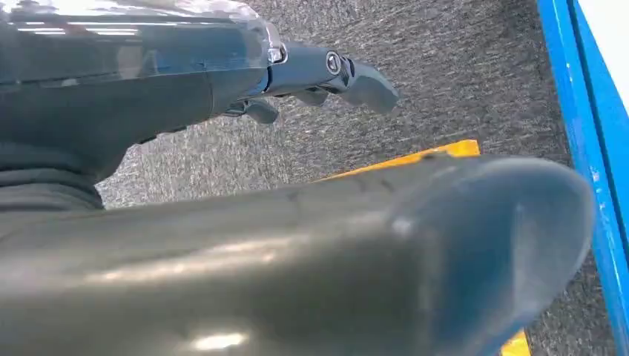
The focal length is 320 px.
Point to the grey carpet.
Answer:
[446, 81]

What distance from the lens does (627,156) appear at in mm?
243
